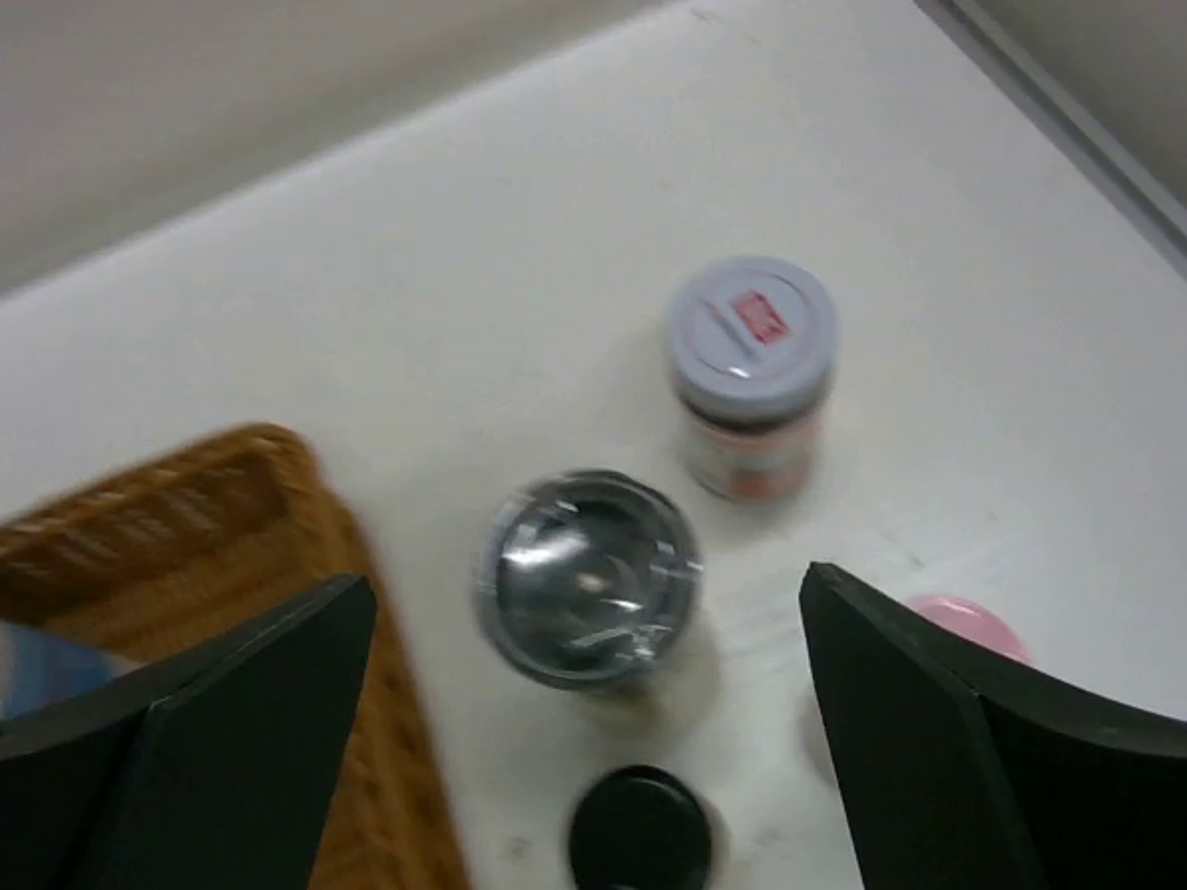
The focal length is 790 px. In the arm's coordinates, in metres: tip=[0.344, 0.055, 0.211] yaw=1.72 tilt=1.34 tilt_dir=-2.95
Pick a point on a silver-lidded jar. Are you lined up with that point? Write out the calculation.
Silver-lidded jar: at (584, 568)
Spot straight below the gripper: (639, 659)
Error right in the image ≈ -0.014 m
Error up in the image ≈ 0.025 m
Image right, in the arm's axes = (cos(yaw), sin(yaw)) = (cos(1.72), sin(1.72)) = (-0.149, 0.989)
Image up, in the arm's axes = (-sin(yaw), cos(yaw)) = (-0.989, -0.149)
Move = error right × image right + error up × image up = -0.014 × (-0.149, 0.989) + 0.025 × (-0.989, -0.149) = (-0.023, -0.018) m
Target = tip + move = (0.344, 0.055) + (-0.023, -0.018) = (0.321, 0.037) m
Length of the move = √((-0.023)² + (-0.018)²) = 0.029 m
Lined up (within 0.02 m)? 0.029 ≥ 0.02, so no
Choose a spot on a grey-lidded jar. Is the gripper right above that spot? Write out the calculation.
Grey-lidded jar: at (751, 369)
Spot straight below the gripper: (639, 659)
Error right in the image ≈ 0.036 m
Error up in the image ≈ 0.108 m
Image right, in the arm's axes = (cos(yaw), sin(yaw)) = (cos(1.72), sin(1.72)) = (-0.149, 0.989)
Image up, in the arm's axes = (-sin(yaw), cos(yaw)) = (-0.989, -0.149)
Move = error right × image right + error up × image up = 0.036 × (-0.149, 0.989) + 0.108 × (-0.989, -0.149) = (-0.112, 0.020) m
Target = tip + move = (0.344, 0.055) + (-0.112, 0.020) = (0.232, 0.075) m
Length of the move = √((-0.112)² + 0.020²) = 0.114 m
Lined up (within 0.02 m)? 0.114 ≥ 0.02, so no
